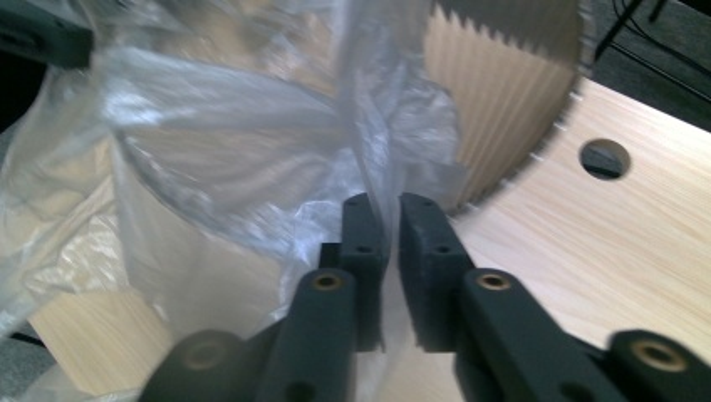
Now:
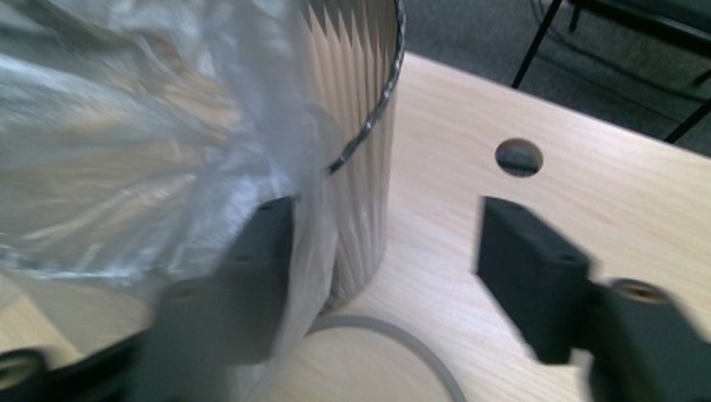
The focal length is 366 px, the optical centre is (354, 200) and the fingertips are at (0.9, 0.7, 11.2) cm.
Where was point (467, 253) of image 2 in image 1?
[538, 250]
